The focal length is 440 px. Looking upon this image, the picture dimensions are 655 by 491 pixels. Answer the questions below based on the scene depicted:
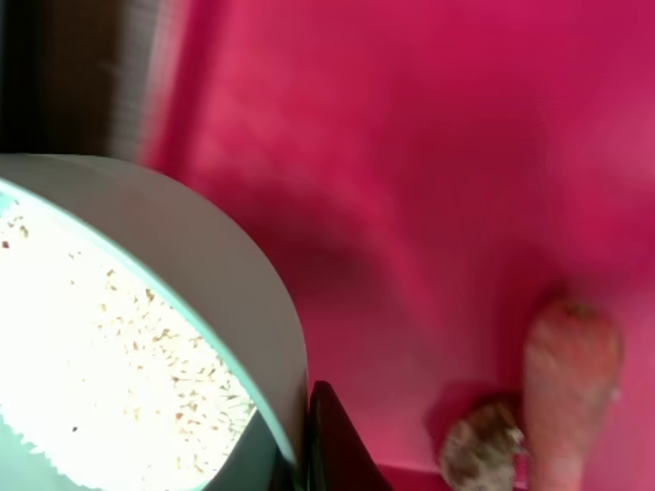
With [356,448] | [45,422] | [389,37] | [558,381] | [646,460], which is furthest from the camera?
[646,460]

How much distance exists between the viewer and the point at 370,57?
6.24 inches

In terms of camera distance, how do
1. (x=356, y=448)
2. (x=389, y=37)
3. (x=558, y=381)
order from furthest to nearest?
1. (x=558, y=381)
2. (x=389, y=37)
3. (x=356, y=448)

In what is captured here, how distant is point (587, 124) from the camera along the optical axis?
178 millimetres

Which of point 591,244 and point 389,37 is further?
point 591,244

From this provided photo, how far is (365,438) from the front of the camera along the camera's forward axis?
0.699 ft

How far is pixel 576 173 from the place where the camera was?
18.4cm

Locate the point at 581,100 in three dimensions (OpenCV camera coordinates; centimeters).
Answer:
(9.8, -5.6, 17.4)

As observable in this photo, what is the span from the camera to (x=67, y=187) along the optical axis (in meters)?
0.071

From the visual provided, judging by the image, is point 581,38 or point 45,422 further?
point 581,38

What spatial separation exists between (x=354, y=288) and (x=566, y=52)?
0.120 m

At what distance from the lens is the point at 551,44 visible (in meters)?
0.166

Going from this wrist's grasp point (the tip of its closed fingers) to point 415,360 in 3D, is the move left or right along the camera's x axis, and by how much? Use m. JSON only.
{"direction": "right", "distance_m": 0.045}

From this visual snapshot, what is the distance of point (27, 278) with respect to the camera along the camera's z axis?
0.109 meters

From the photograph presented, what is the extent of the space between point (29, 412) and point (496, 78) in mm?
188

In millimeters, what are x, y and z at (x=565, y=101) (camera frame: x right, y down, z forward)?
(91, -55, 173)

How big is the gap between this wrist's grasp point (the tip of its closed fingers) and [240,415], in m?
0.033

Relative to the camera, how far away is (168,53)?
0.149m

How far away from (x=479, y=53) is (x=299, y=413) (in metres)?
0.144

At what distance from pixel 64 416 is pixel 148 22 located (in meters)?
0.126

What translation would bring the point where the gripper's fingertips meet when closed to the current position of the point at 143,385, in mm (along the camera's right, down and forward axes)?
(-44, 4, 22)

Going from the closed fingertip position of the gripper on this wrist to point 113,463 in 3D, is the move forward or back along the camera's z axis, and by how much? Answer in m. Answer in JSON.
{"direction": "forward", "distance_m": 0.027}

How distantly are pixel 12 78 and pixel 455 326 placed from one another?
0.196m

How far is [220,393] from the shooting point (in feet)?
0.386

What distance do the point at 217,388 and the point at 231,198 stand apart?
7.6 cm

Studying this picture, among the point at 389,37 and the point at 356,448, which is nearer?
the point at 356,448

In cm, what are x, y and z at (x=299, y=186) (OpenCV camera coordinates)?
(-1.1, -2.3, 17.0)
